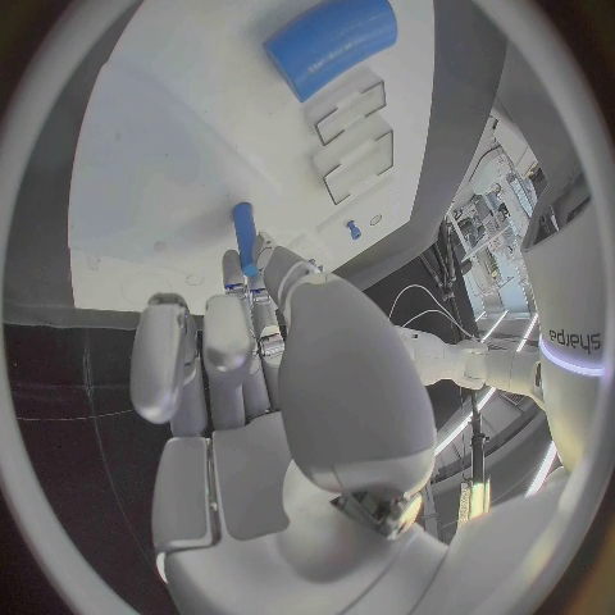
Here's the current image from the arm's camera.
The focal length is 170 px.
Find out if the slim blue peg at x=245, y=235 is farther than 200 mm from the camera
Return a boolean. Answer: False
By what amount is point x=409, y=285 deeper than point x=186, y=295? A rough figure will do. Answer: 451 mm
The slim blue peg at x=245, y=235 to point x=324, y=259, how far? A rough figure will do. Answer: 191 mm
what is distance of point x=195, y=205 to the camera
A rough figure will do. Answer: 115 mm
